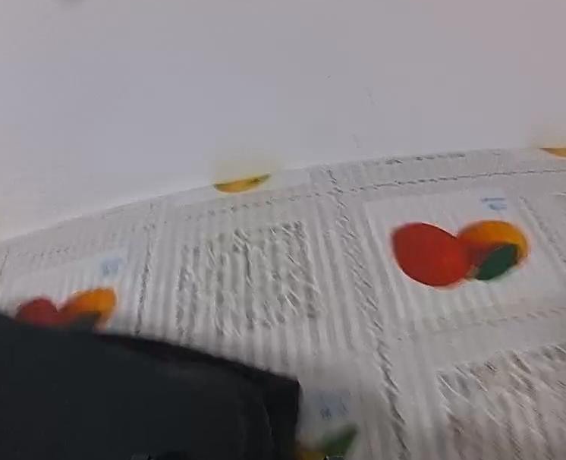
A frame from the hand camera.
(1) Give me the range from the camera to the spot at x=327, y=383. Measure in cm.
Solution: ~20.0 cm
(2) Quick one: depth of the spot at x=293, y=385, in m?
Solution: ~0.195 m
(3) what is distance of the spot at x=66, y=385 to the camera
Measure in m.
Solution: ~0.153 m
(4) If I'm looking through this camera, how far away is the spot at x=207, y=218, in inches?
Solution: ~12.1 in
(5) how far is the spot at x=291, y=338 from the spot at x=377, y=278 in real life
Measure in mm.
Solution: ~58 mm
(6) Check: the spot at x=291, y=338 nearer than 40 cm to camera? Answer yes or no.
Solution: yes
